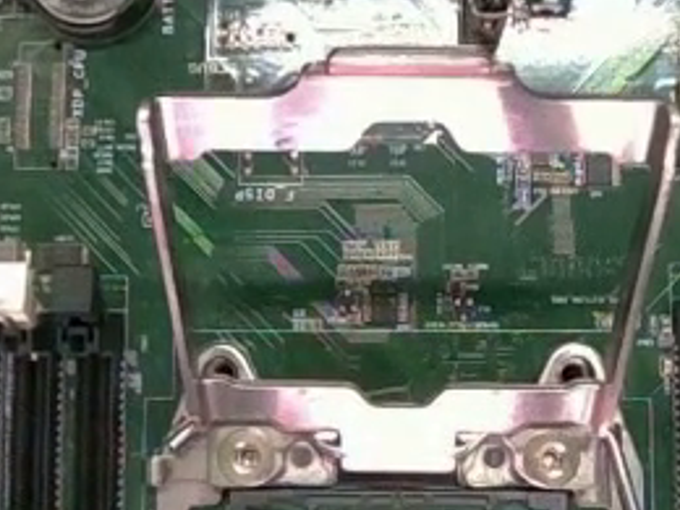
**Question:** What distance is the spot at [563, 506] from the camera at (cm)? Roughly is fine.
**Answer:** Judging by eye, the spot at [563, 506] is 16 centimetres from the camera.

**Question:** Report the depth value at the spot at [85, 119]. Answer in cm. Roughly is fine.
**Answer:** The camera sees the spot at [85, 119] at a depth of 17 centimetres.

**Question:** What distance separates the spot at [333, 479] from the spot at [655, 328] (cm)? Roughly is fine.
**Answer:** The actual distance between the spot at [333, 479] and the spot at [655, 328] is close to 6 centimetres.

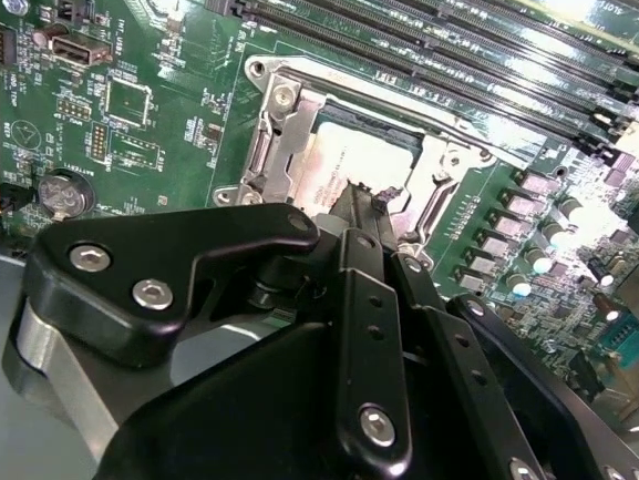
**Question:** What distance is the spot at [96, 323] from the camera at (cm)? Roughly is fine.
**Answer:** Judging by eye, the spot at [96, 323] is 7 centimetres from the camera.

**Question:** Report the depth value at the spot at [127, 288]. Answer in cm. Roughly is fine.
**Answer:** The camera sees the spot at [127, 288] at a depth of 7 centimetres.

**Question:** What distance separates the spot at [96, 323] from the spot at [271, 11] (cm)? Roughly is fine.
**Answer:** The actual distance between the spot at [96, 323] and the spot at [271, 11] is close to 12 centimetres.

